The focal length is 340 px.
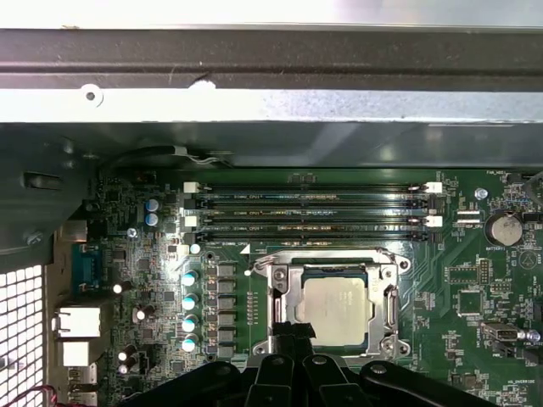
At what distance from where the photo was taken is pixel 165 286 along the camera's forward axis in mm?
216

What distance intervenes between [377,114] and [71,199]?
0.149 m

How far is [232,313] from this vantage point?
0.214 metres

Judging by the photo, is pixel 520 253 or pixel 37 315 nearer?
pixel 37 315

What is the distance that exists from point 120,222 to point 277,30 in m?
0.184

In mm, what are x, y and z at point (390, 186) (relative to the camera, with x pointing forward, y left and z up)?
(216, -77, 14)

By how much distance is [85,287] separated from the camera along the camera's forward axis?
209mm

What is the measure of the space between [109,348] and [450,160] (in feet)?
0.782

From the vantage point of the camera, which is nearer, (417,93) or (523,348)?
(417,93)

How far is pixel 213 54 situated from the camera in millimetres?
67

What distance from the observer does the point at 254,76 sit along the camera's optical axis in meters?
0.069

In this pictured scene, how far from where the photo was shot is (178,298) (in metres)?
0.216

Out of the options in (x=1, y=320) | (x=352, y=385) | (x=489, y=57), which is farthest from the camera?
(x=1, y=320)

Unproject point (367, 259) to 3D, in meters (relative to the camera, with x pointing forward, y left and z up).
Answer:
(0.217, -0.062, -0.033)

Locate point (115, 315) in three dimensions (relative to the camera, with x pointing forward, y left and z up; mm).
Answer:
(213, 99, -69)

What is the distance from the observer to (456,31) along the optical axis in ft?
0.221

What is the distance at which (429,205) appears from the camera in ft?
0.663

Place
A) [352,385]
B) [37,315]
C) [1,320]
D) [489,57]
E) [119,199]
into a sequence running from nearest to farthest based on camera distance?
[489,57], [352,385], [1,320], [37,315], [119,199]

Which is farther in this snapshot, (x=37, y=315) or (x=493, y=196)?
(x=493, y=196)

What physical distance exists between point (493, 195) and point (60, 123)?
244mm

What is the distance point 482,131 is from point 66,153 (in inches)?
6.74

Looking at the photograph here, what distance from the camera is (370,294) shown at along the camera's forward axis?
21.1 cm

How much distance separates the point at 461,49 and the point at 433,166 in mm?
150
